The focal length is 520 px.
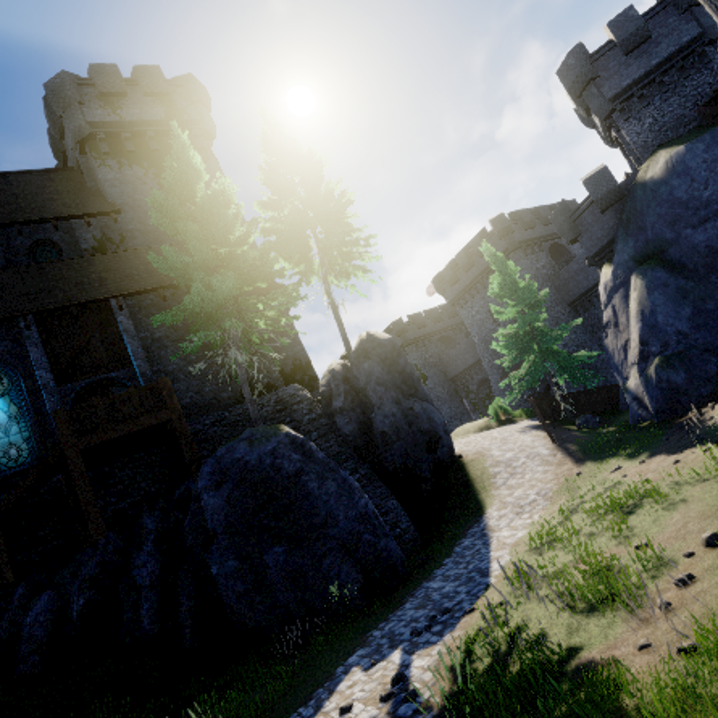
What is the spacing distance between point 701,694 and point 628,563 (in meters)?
4.32

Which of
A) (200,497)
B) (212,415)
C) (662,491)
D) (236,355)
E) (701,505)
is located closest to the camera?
(701,505)

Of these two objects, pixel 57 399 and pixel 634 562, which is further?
pixel 57 399

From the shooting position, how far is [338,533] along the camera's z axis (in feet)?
53.4

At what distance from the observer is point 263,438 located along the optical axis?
16547 mm

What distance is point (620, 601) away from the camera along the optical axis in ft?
23.4

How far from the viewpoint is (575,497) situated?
15.0 metres

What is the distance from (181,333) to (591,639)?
1901cm

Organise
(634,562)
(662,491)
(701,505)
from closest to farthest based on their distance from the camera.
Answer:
(634,562), (701,505), (662,491)

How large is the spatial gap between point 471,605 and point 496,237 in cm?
3659

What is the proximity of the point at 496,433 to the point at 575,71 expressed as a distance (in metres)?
18.9

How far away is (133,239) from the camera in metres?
26.2

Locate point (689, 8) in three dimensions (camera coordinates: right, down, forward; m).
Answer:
(15.36, -16.26, 21.87)

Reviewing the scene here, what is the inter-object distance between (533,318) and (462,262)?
21053 mm

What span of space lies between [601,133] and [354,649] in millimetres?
30035

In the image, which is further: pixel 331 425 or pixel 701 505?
pixel 331 425

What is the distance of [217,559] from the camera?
16.4 metres

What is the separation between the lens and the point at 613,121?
2475 cm

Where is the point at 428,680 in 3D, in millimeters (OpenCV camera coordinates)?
(1160, 5155, 8500)

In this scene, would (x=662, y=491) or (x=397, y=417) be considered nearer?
(x=662, y=491)

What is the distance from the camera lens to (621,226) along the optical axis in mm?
23535

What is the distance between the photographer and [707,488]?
10.0 meters

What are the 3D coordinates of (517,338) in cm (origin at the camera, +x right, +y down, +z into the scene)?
(862, -117, 2716)
